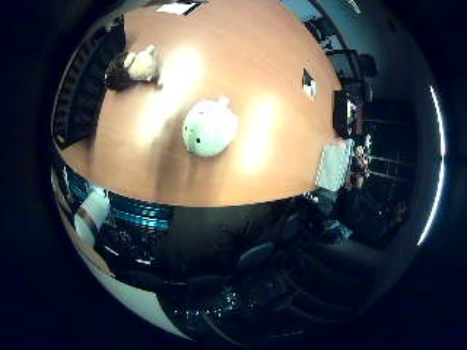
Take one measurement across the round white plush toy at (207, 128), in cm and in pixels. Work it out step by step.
Real span ≈ 12.1 cm
Edge pixels: (183, 141), (234, 114)
Span in the image = √((234 - 183)² + (141 - 114)²) = 58 px
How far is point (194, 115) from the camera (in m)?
0.201
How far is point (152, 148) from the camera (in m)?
0.229
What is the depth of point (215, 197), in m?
0.345
